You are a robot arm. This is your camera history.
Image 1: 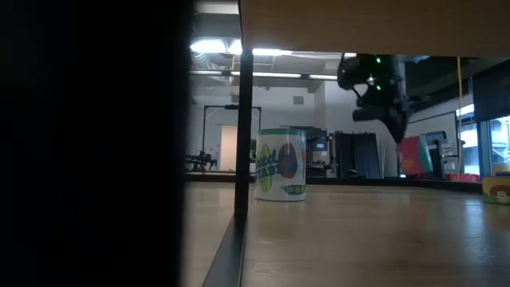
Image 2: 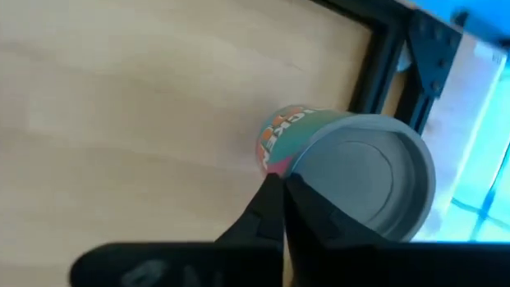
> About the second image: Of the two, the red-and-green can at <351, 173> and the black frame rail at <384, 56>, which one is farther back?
black frame rail
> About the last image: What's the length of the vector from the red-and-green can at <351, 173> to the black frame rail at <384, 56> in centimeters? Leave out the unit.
15.6
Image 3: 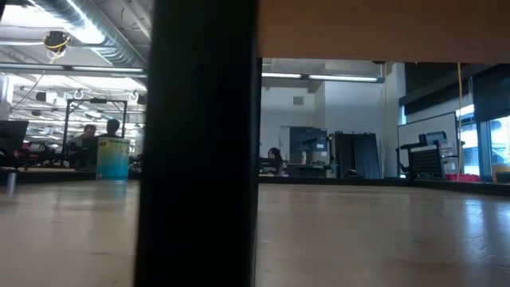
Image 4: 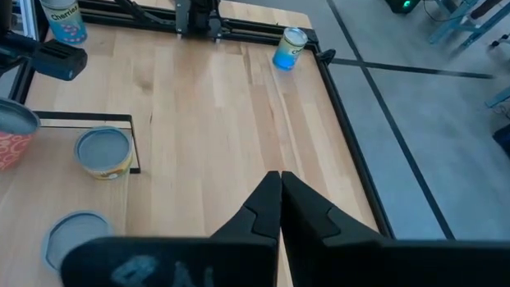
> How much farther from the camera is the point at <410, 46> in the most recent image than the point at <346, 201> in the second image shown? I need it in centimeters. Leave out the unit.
287.4
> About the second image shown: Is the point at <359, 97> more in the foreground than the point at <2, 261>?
no
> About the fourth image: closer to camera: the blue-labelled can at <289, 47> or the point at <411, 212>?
blue-labelled can at <289, 47>
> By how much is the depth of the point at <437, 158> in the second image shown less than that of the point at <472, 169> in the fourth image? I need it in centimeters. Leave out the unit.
189.3
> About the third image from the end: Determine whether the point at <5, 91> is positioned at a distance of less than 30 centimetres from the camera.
yes
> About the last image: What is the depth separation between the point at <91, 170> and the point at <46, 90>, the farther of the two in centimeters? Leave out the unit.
21.8
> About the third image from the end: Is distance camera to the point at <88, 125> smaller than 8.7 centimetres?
no
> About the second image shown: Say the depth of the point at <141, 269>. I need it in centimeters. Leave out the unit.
3.4
